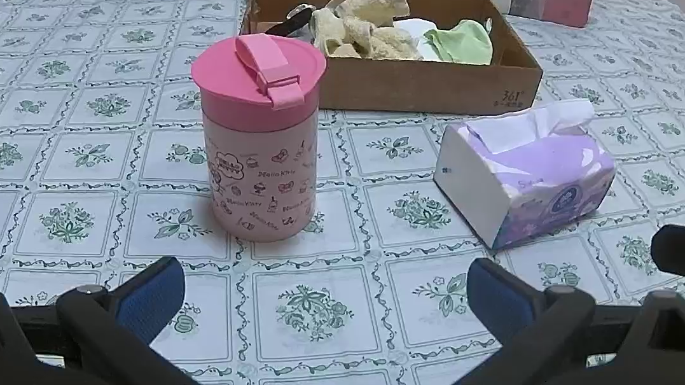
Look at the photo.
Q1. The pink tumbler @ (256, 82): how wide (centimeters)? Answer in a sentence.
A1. In reality, the pink tumbler @ (256, 82) is 7.8 cm wide.

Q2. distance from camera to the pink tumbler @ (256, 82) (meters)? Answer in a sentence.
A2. Relative to the camera, the pink tumbler @ (256, 82) sits at a depth of 0.300 m.

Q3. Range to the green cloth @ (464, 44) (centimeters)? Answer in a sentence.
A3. The green cloth @ (464, 44) lies at roughly 55.5 cm from the camera.

